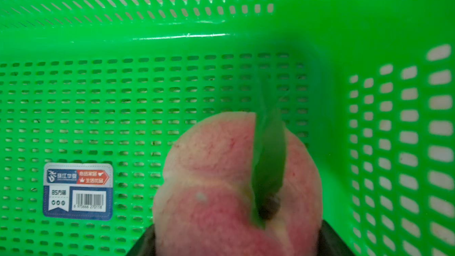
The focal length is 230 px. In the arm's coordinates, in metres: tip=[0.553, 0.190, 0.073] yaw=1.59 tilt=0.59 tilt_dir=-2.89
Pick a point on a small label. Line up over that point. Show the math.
Small label: at (78, 185)
Where the gripper would land: (237, 237)
Gap right in the image ≈ -0.120 m
Gap up in the image ≈ 0.005 m
Image right, in the arm's axes = (cos(yaw), sin(yaw)) = (cos(1.59), sin(1.59)) = (-0.019, 1.000)
Image up, in the arm's axes = (-sin(yaw), cos(yaw)) = (-1.000, -0.019)
Move = gap right * image right + gap up * image up = -0.120 * (-0.019, 1.000) + 0.005 * (-1.000, -0.019) = (-0.003, -0.120) m
Target = tip + move = (0.553, 0.190) + (-0.003, -0.120) = (0.550, 0.070) m
Length of the move = sqrt((-0.003)^2 + (-0.120)^2) = 0.120 m
Lined up before the move (within 0.02 m)? 0.120 >= 0.02, so no
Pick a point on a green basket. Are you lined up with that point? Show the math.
Green basket: at (101, 24)
Where the gripper would land: (237, 237)
Gap right in the image ≈ -0.097 m
Gap up in the image ≈ 0.107 m
Image right, in the arm's axes = (cos(yaw), sin(yaw)) = (cos(1.59), sin(1.59)) = (-0.019, 1.000)
Image up, in the arm's axes = (-sin(yaw), cos(yaw)) = (-1.000, -0.019)
Move = gap right * image right + gap up * image up = -0.097 * (-0.019, 1.000) + 0.107 * (-1.000, -0.019) = (-0.105, -0.099) m
Target = tip + move = (0.553, 0.190) + (-0.105, -0.099) = (0.448, 0.091) m
Length of the move = sqrt((-0.105)^2 + (-0.099)^2) = 0.144 m
Lined up (within 0.02 m)? 0.144 >= 0.02, so no
